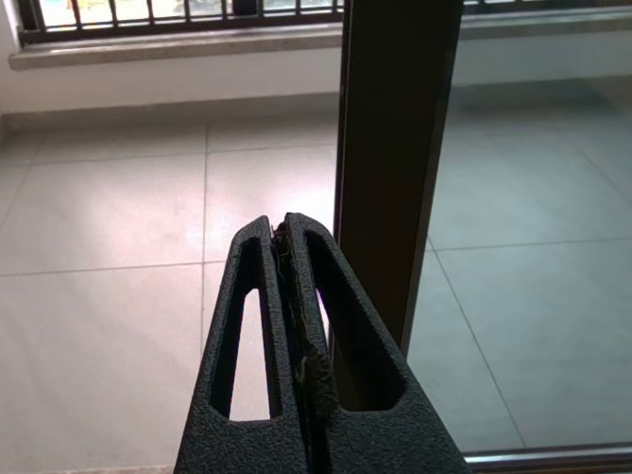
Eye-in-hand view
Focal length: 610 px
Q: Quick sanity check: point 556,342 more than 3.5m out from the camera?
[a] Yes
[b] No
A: [b] No
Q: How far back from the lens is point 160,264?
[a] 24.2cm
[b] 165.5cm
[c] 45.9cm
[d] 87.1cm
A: [b] 165.5cm
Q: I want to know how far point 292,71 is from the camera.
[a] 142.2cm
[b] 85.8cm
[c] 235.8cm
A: [c] 235.8cm
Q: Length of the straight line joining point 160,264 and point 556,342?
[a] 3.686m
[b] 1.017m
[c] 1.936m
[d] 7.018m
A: [b] 1.017m
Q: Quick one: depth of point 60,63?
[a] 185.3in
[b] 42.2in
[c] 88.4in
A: [c] 88.4in
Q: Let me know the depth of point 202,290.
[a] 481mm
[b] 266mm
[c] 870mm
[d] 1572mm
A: [d] 1572mm
